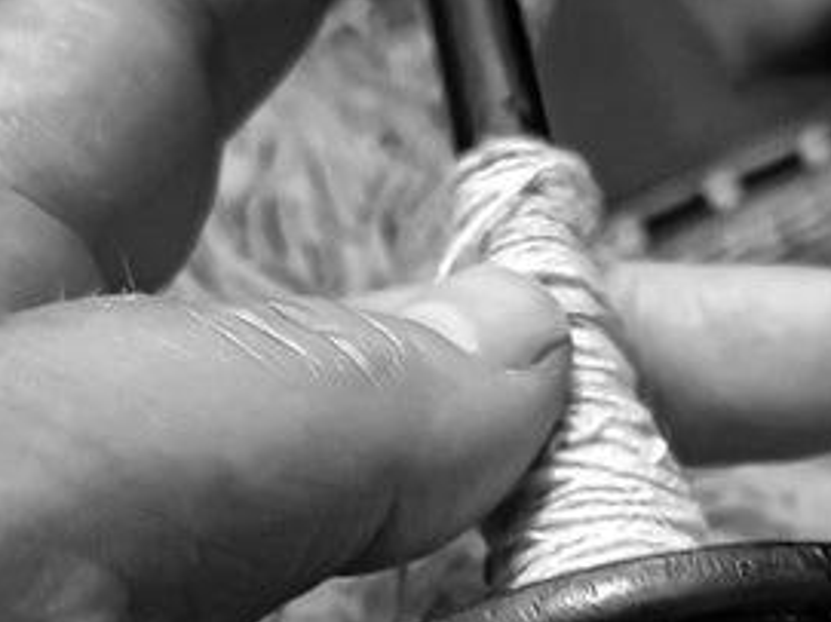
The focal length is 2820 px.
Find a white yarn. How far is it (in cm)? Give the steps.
Pixel: (605, 409)
Edges: (516, 139), (611, 562)
Size in the image = √((611 - 516)² + (562 - 139)²) = 434 px
Real size ≈ 3.8 cm
Distance from the camera = focal length × real size / size in the image = 2820 × 3.8 / 434 = 24.7 cm
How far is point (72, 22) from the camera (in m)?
0.252
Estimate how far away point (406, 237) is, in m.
0.326
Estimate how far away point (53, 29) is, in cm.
25.1
